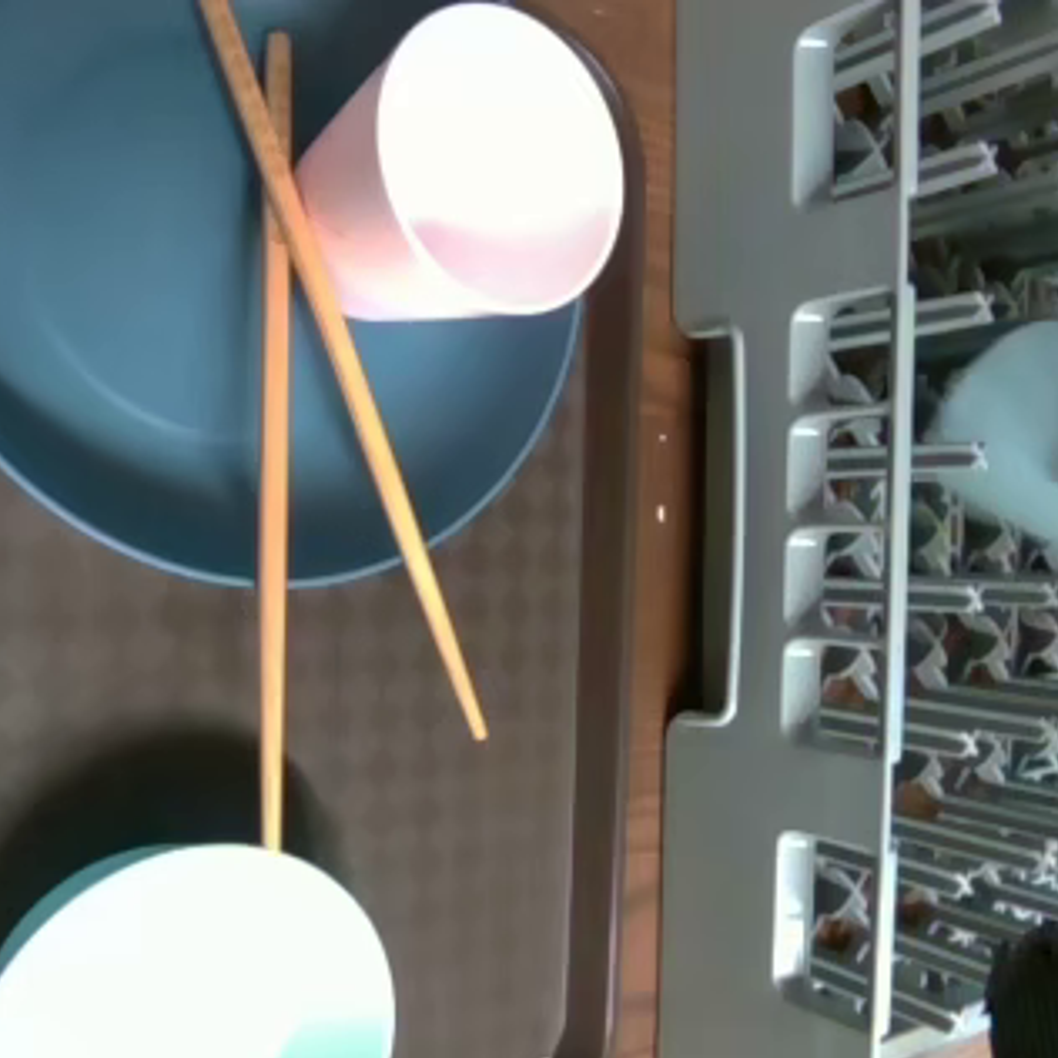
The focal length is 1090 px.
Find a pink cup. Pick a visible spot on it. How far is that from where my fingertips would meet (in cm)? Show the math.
Where the fingertips would meet: pixel (459, 989), depth ~ 9.5 cm
Pink cup: pixel (467, 165), depth ~ 28.9 cm
Ahead = object depth - fingertip depth = 28.9 - 9.5 = 19.4 cm
Right of the fingertips ~ 0.0 cm
Down from the fingertips ~ -15.0 cm
Total distance = sqrt(ahead**2 + right**2 + down**2) = sqrt(19.4**2 + 0.0**2 + (-15.0)**2) = 24.5 cm
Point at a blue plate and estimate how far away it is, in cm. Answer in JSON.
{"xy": [55, 185], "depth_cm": 29.6}
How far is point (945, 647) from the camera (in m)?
0.531
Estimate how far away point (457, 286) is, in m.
0.273
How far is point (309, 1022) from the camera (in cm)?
33.0
